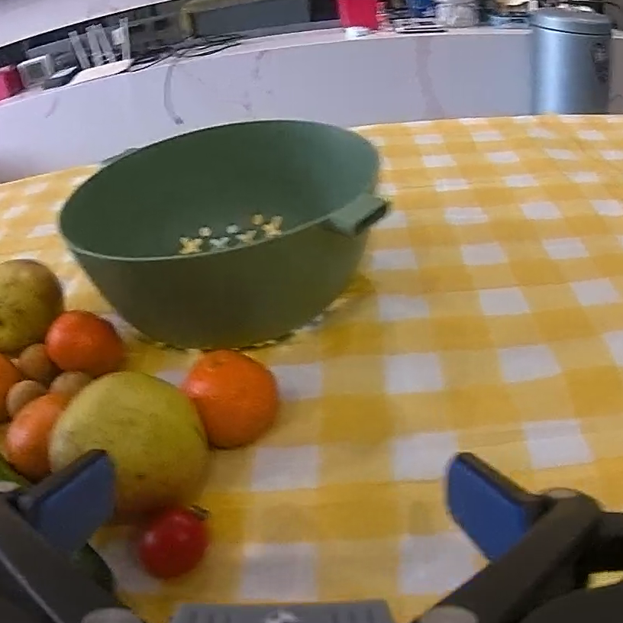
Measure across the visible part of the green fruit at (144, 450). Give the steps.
Physical size ~ 6.4 cm
Opposite edges: (72, 398), (199, 490)
Size in the image = sqrt((199 - 72)**2 + (490 - 398)**2) = 157 px
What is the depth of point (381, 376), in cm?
28.9
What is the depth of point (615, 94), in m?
1.539
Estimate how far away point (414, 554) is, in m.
0.207
